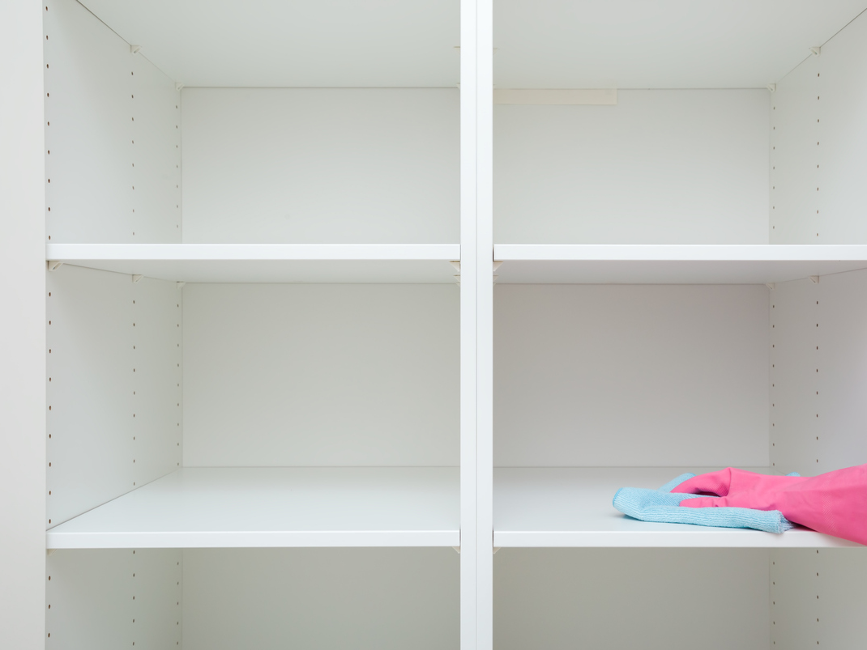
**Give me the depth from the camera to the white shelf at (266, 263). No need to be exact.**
876 millimeters

